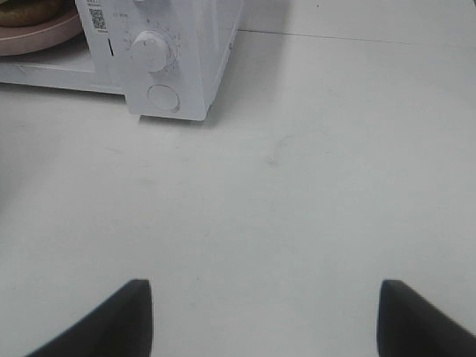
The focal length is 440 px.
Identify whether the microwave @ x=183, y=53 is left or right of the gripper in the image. Left.
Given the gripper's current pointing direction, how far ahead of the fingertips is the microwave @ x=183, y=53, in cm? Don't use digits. Thirty-eight centimetres.
